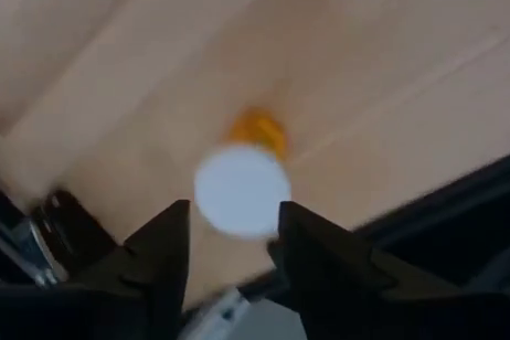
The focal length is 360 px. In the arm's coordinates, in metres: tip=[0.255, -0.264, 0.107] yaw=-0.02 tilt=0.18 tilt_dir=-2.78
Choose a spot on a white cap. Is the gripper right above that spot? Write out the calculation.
White cap: pixel (242, 189)
Spot straight below the gripper: (251, 140)
Offset right in the picture ≈ -0.002 m
Offset up in the picture ≈ -0.025 m
Picture right, in the arm's axes = (cos(yaw), sin(yaw)) = (cos(-0.02), sin(-0.02)) = (1.000, -0.020)
Picture up, in the arm's axes = (-sin(yaw), cos(yaw)) = (0.020, 1.000)
Move = offset right × picture right + offset up × picture up = -0.002 × (1.000, -0.020) + (-0.025) × (0.020, 1.000) = (-0.003, -0.025) m
Goal = tip + move = (0.255, -0.264) + (-0.003, -0.025) = (0.252, -0.289) m
Length of the move = √((-0.003)² + (-0.025)²) = 0.025 m
Lined up (within 0.02 m)? 0.025 ≥ 0.02, so no
